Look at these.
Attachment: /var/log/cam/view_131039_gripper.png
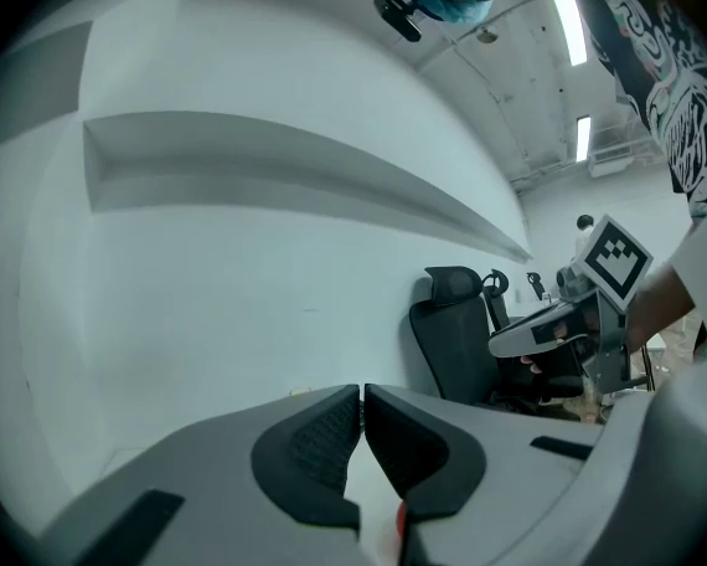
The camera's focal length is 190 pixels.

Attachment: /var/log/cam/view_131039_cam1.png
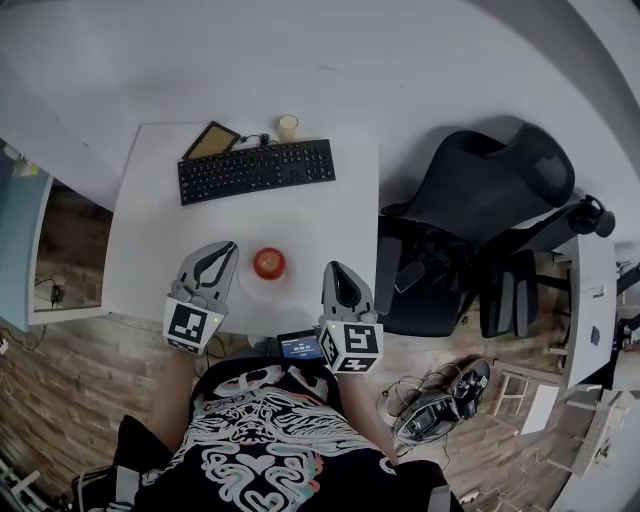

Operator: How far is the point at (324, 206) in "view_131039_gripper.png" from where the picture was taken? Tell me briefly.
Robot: Roughly 60.1 centimetres from the viewpoint.
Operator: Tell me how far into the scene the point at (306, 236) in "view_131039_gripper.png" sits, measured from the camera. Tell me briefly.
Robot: Roughly 55.2 centimetres.
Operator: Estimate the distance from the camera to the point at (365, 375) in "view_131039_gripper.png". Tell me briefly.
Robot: Approximately 58.3 centimetres.
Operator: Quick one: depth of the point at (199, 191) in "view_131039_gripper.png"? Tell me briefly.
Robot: About 39.6 centimetres from the camera.
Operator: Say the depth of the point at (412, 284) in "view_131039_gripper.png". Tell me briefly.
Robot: Estimated at 77.9 centimetres.
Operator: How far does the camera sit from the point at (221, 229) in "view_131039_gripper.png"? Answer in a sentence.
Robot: The point at (221, 229) in "view_131039_gripper.png" sits about 42.2 centimetres away.
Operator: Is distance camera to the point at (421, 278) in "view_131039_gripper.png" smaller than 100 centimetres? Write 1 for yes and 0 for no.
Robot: 1
